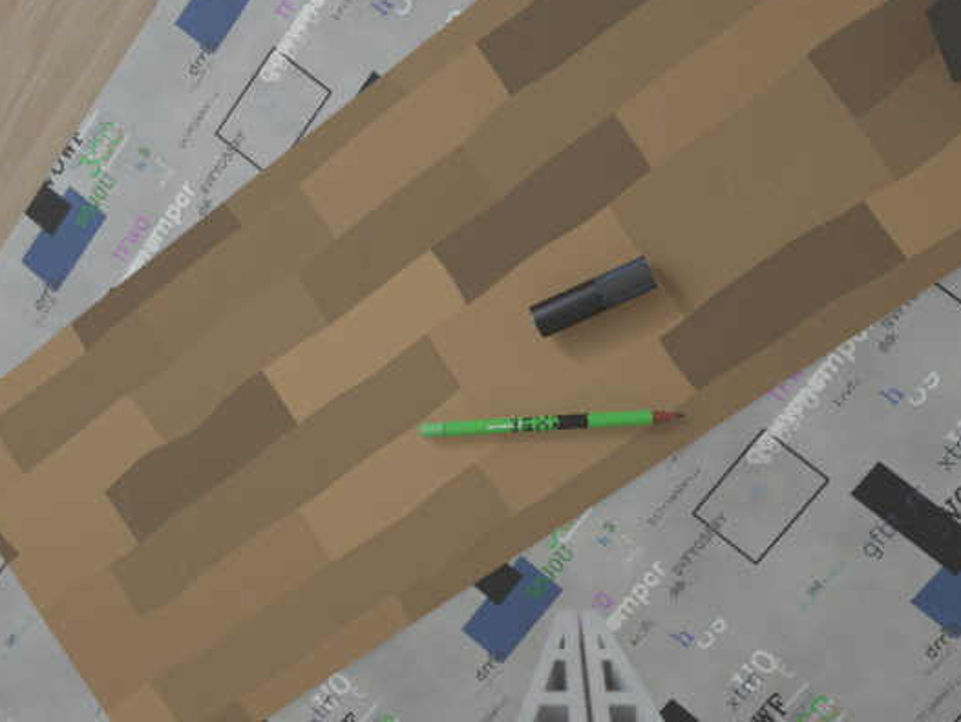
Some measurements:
- the battery offset left or right of the jaws (cm): right 2.2
- point (728, 490) side relative to gripper (left/right): right
- tool tip to the pen along axis (cm): 23.6
- the pen lateral offset from jaws (cm): left 0.2
- point (728, 490) offset from the fingertips along pointing direction (cm): 22.0
- forward gap from the jaw tips along the approach axis to the battery (cm): 24.2
